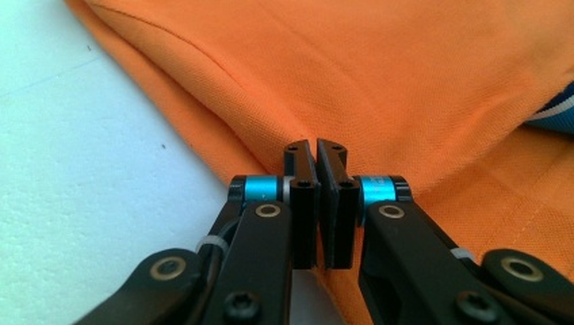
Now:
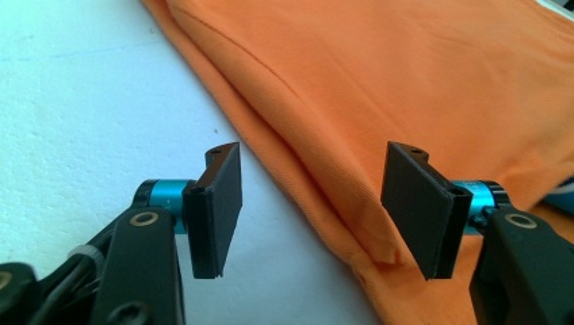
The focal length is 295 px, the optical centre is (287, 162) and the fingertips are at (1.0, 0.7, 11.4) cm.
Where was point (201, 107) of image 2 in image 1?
[146, 122]
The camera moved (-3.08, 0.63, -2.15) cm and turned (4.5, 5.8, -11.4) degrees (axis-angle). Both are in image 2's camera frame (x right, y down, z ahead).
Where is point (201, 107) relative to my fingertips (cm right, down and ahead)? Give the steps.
Same point in image 1: (146, 122)
Lens distortion: small
With the camera's turn undone = (146, 122) rotated by (-4.5, -5.8, 11.4) degrees = (119, 113)
Parallax in x = 119 - 201 = -82 px
Pixels from centre = 119 - 287 = -168 px
Depth = (focal length * move right - pixels from centre * move ahead) / parallax = (295 * (-3.08) - (-168) * (-2.15)) / (-82) = (-908.6 - 361.2) / (-82) = -1269.8 / (-82) = 15.5 cm
Right of the camera = (x - centre x) * depth / focal length = (201 - 287) * 15.5 / 295 = -4.5 cm
Down from the camera = (y - centre y) * depth / focal length = (107 - 162) * 15.5 / 295 = -2.9 cm
From the fingertips = (right, down, depth) - fingertips = (-4.5, -2.9, 15.5) - (1.0, 0.7, 11.4) = (-5.5, -3.6, 4.1) cm
Would closing now pinch that exact spot? no
